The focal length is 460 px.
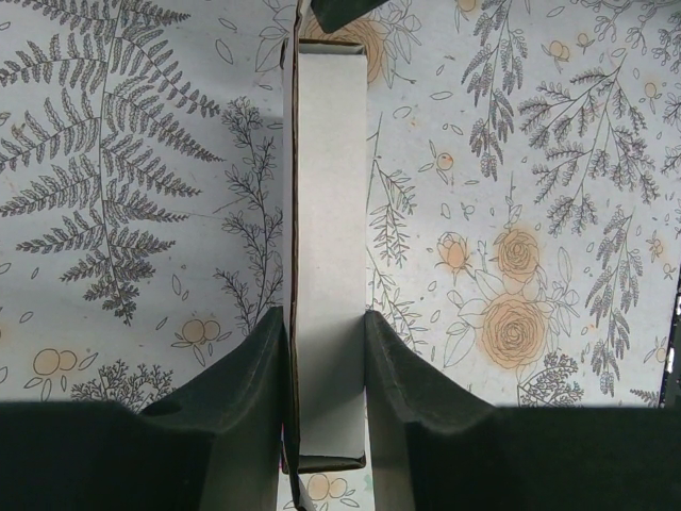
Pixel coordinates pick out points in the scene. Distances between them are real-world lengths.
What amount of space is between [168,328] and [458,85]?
0.190 metres

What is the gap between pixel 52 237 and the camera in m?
0.190

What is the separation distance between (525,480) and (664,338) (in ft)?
1.002

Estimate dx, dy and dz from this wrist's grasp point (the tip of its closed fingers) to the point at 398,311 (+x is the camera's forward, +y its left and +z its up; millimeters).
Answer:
(81, -33, -8)

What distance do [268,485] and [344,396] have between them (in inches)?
1.93

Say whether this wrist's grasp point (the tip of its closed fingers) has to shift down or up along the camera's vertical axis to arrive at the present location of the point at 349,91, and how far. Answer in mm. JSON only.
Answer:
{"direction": "up", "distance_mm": 70}

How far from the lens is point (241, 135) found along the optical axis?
0.213m

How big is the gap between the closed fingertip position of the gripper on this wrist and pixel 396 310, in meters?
0.087

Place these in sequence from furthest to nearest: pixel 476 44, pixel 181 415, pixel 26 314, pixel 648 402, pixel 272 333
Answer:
pixel 648 402, pixel 476 44, pixel 26 314, pixel 272 333, pixel 181 415

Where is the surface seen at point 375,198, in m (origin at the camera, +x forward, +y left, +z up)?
(0.229, -0.017, 0.028)

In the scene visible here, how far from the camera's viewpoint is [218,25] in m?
0.212

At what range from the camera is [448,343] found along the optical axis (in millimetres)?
237

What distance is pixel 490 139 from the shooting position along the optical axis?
0.248 metres

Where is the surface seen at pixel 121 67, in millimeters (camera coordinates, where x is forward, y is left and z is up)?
(200, 97, 83)

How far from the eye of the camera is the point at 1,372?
0.183 metres

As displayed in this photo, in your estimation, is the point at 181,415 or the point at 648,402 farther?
the point at 648,402

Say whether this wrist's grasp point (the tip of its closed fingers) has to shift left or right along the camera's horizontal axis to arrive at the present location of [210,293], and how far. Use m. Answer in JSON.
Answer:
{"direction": "left", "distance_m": 0.055}

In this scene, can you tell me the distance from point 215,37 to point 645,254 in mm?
268

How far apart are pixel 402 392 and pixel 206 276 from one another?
0.473ft

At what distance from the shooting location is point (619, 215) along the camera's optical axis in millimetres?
269

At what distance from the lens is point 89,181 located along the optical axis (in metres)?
0.195

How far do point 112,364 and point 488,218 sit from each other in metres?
0.197

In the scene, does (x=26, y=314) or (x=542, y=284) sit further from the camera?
(x=542, y=284)

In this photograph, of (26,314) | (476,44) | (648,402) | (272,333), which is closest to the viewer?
(272,333)

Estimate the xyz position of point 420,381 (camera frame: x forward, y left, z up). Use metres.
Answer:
(0.087, -0.015, -0.024)

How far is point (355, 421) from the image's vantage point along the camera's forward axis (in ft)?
0.449

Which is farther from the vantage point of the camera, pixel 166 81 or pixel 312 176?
pixel 166 81
